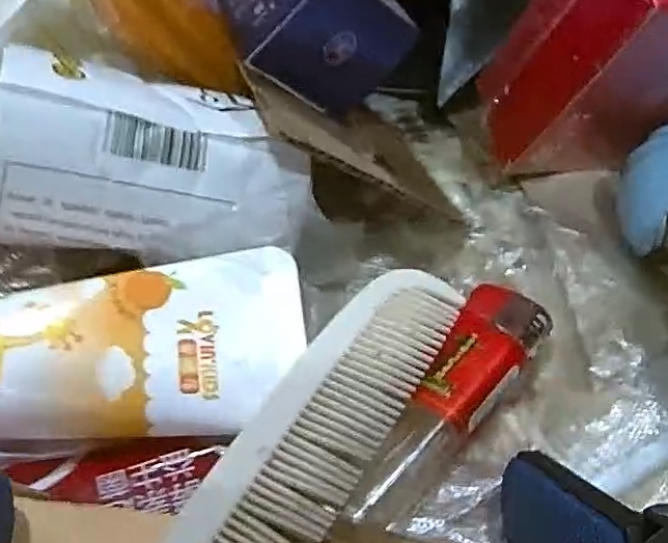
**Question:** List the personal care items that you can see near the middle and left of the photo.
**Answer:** There is a pale comb and a white and orange tube with an orange fruit printed on it.

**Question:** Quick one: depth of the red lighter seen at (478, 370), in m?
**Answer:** 0.173

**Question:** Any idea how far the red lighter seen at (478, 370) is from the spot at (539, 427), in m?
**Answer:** 0.019

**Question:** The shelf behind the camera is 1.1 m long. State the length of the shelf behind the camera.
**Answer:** The shelf behind the camera is 1.1 m long.

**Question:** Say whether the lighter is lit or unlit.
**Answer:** The lighter is unlit.

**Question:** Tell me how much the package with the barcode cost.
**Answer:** I can't tell what the package with the barcode cost from the photo.

